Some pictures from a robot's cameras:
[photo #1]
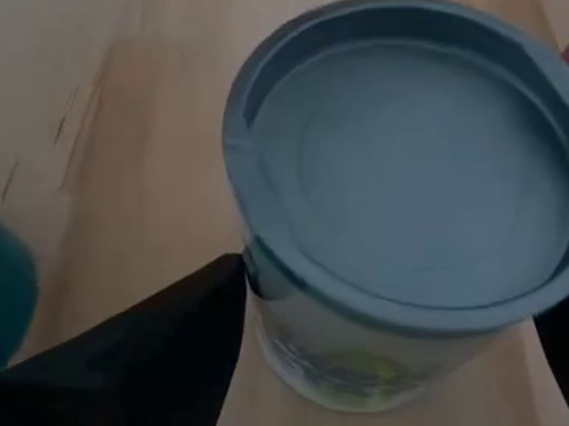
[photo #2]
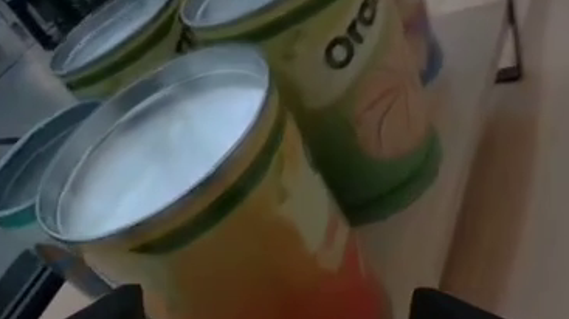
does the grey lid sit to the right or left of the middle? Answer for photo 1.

right

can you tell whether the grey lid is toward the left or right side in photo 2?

left

